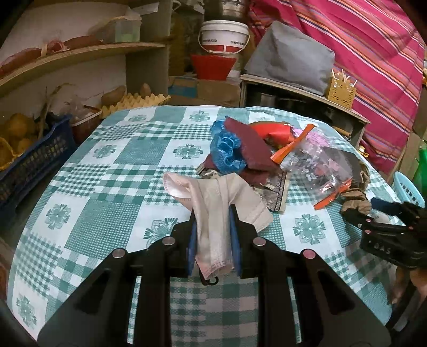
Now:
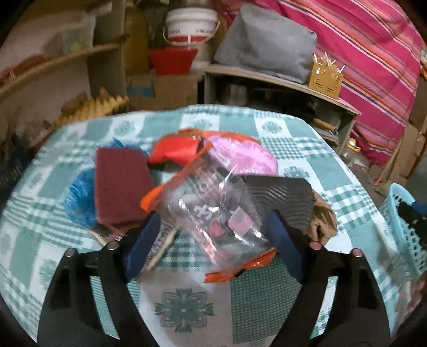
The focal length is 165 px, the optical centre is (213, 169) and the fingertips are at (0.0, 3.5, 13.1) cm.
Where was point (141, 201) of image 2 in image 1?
[271, 158]
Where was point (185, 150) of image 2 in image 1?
[282, 132]
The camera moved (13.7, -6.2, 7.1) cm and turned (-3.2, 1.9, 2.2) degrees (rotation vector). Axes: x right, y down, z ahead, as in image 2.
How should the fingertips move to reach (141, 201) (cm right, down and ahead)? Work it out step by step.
Match in image 1: (271, 158)
Lens distortion: small
With the camera's turn undone = (271, 158) rotated by (3.2, -1.9, -2.2) degrees = (265, 147)
Parallax in x = 265 − 141 = 124 px
Pixels from centre = 265 − 213 = 52 px
Depth = (focal length × move right − pixels from centre × move ahead) / parallax = (165 × 13.7 − 52 × 7.1) / 124 = (2260.5 − 369.2) / 124 = 1891.3 / 124 = 15.3 cm
Right of the camera ≈ -7.2 cm
Down from the camera ≈ 3.2 cm
Offset = (right, down, depth) − fingertips = (-7.2, 3.2, 15.3) − (0.0, 3.5, 13.1) = (-7.2, -0.3, 2.2) cm
Would closing now pinch that exact spot? no
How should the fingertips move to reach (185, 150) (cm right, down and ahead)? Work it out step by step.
Match in image 1: (282, 132)
Lens distortion: too large to triangulate
Depth ≈ 18.6 cm
Right of the camera = (x − centre x) × depth / focal length = (185 − 213) × 18.6 / 165 = -3.2 cm
Down from the camera = (y − centre y) × depth / focal length = (150 − 169) × 18.6 / 165 = -2.1 cm
Offset = (right, down, depth) − fingertips = (-3.2, -2.1, 18.6) − (0.0, 3.5, 13.1) = (-3.2, -5.6, 5.5) cm
Would closing now pinch that exact spot? no
